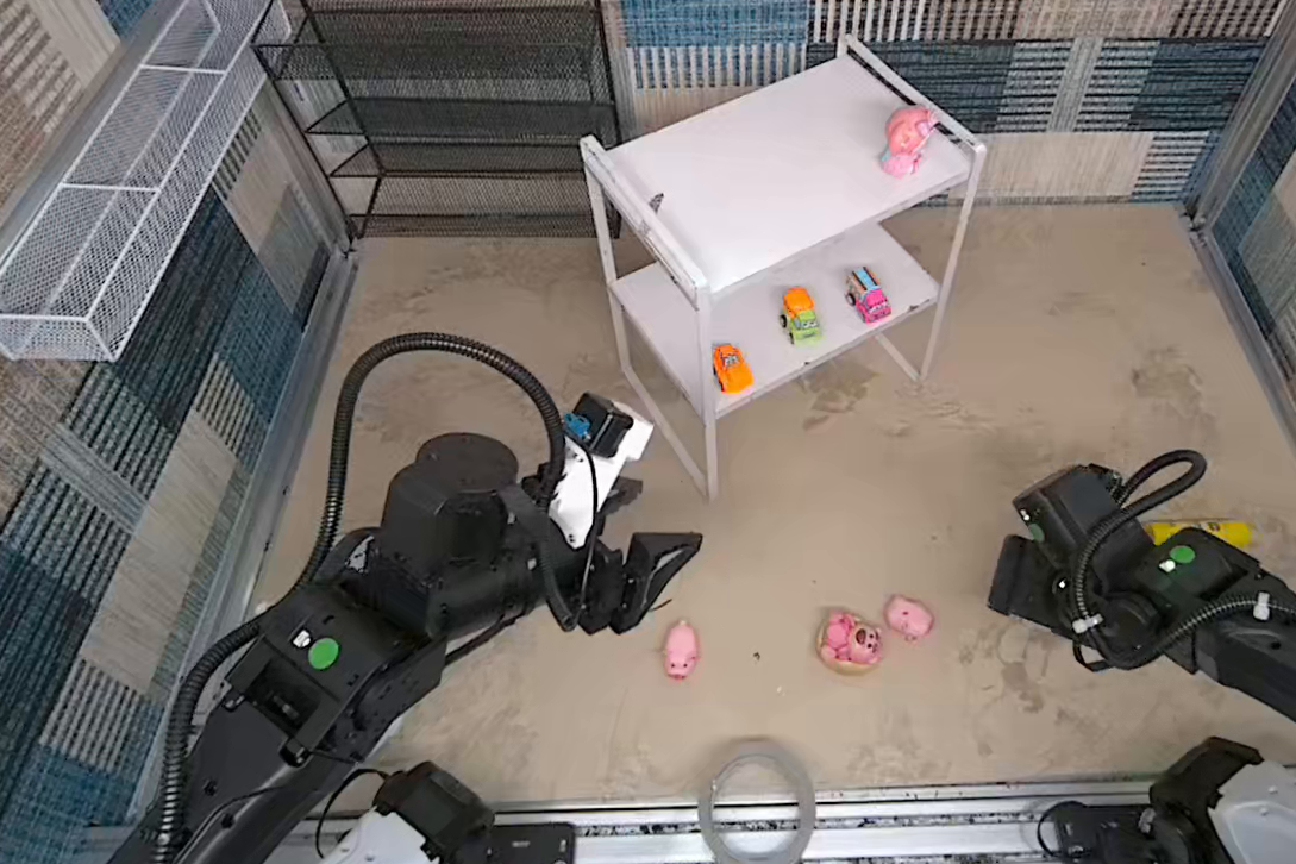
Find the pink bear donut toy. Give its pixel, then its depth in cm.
(849, 644), 83.7 cm
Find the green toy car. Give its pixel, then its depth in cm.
(799, 315), 88.2 cm
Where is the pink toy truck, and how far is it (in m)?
(872, 306), 0.898 m
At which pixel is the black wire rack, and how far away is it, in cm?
(432, 99), 112.0 cm
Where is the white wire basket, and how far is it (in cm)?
(75, 282), 71.8 cm
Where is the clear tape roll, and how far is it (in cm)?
(790, 765), 77.5 cm
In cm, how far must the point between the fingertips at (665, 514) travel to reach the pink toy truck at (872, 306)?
32.9
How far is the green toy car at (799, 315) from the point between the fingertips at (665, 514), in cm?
27.6
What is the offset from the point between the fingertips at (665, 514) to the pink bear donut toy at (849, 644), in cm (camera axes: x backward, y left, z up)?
-16.1, -15.7, -15.8
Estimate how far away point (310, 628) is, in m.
0.472
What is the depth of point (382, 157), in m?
1.153
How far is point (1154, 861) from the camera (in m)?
0.739
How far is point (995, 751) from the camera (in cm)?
80.9
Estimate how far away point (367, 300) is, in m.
1.163
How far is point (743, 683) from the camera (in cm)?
85.4
